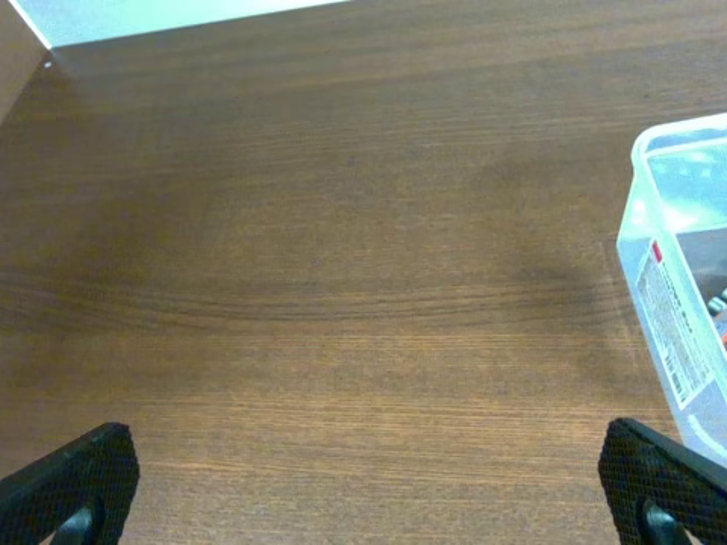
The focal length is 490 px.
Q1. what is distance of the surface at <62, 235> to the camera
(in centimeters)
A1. Roughly 47.7 cm.

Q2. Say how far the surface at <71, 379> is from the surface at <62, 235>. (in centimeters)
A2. Roughly 16.1 cm.

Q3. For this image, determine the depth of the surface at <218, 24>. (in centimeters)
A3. Roughly 61.4 cm.

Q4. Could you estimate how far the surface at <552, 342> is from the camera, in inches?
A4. Roughly 12.8 in.

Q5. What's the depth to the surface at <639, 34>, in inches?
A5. Roughly 17.9 in.

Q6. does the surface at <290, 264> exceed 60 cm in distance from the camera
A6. No.

